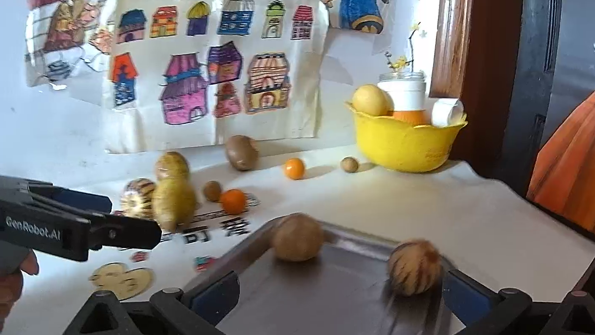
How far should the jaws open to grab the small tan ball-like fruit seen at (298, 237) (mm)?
Just about 50 millimeters.

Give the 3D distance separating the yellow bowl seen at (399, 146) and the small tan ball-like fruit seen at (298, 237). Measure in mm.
262 millimeters or so.

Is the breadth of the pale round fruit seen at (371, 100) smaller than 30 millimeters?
no

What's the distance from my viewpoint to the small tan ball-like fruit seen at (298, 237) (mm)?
It's about 291 millimeters away.

